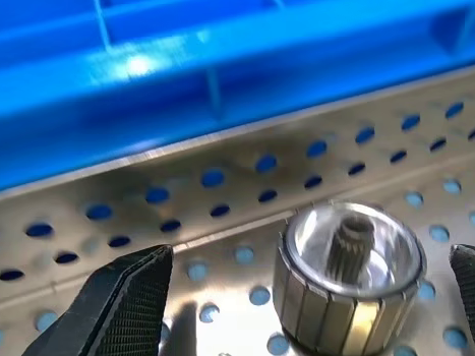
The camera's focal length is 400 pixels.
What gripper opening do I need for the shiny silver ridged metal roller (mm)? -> I'd say 33 millimeters.
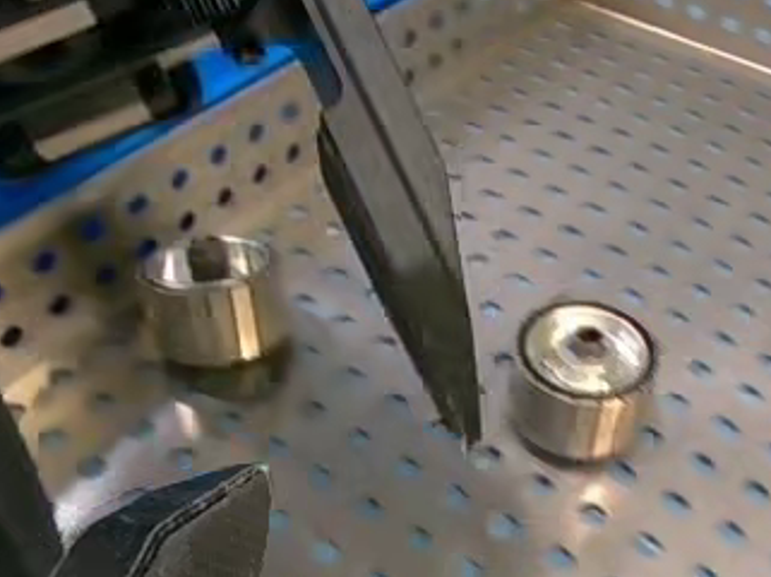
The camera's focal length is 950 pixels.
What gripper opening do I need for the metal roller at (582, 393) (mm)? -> I'd say 33 millimeters.
